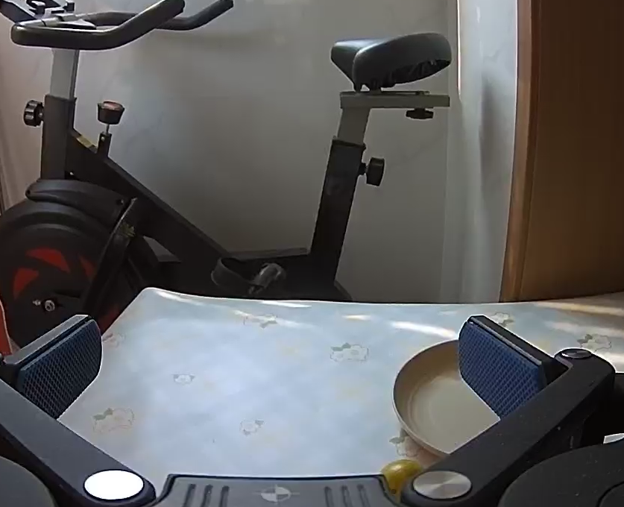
Prompt: Need depth of the surface at (391, 406) from the camera.
A. 57 cm
B. 108 cm
Response: A. 57 cm

Prompt: Along the viewing direction, how far away is the surface at (58, 10)?
A. 43 cm
B. 94 cm
Response: B. 94 cm

Prompt: How far would I have to move to get from the surface at (537, 290) to the surface at (291, 1) in a straight line?
A. 38 cm
B. 394 cm
C. 82 cm
D. 180 cm
Response: C. 82 cm

Prompt: For this photo, is the surface at (107, 259) or the surface at (537, 290) closer to the camera?
A. the surface at (107, 259)
B. the surface at (537, 290)
Response: B. the surface at (537, 290)

